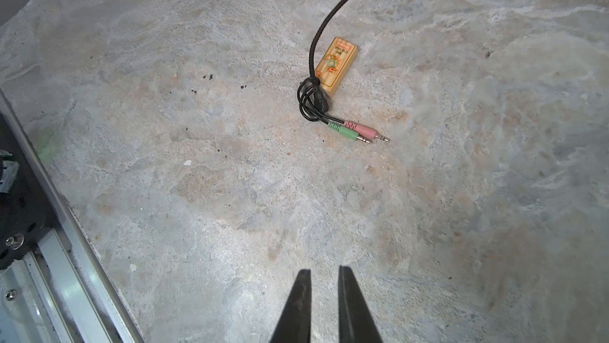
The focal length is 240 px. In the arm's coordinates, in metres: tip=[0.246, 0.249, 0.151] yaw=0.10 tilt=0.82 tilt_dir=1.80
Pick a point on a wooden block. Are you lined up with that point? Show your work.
Wooden block: at (336, 67)
Spot straight below the gripper: (341, 256)
Gap right in the picture ≈ 0.001 m
Gap up in the picture ≈ 0.180 m
Picture right, in the arm's axes = (cos(yaw), sin(yaw)) = (cos(0.10), sin(0.10)) = (0.995, 0.100)
Picture up, in the arm's axes = (-sin(yaw), cos(yaw)) = (-0.100, 0.995)
Move = gap right × picture right + gap up × picture up = 0.001 × (0.995, 0.100) + 0.180 × (-0.100, 0.995) = (-0.017, 0.179) m
New position = tip + move = (0.246, 0.249) + (-0.017, 0.179) = (0.229, 0.428) m
Length of the move = √((-0.017)² + 0.179²) = 0.180 m
Lined up (within 0.02 m)? 0.180 ≥ 0.02, so no
